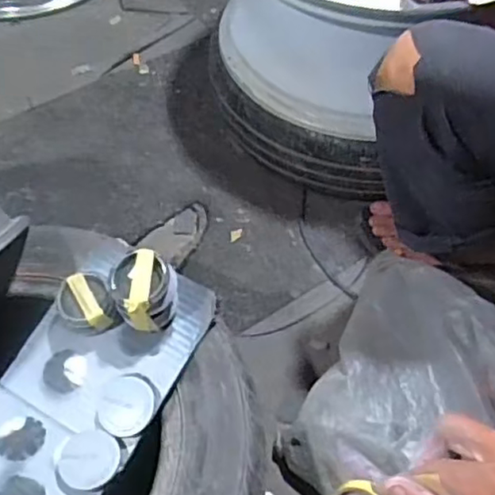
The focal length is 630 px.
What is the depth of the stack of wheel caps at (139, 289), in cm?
64.3
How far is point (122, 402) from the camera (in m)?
0.626
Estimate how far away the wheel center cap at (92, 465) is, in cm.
60.9
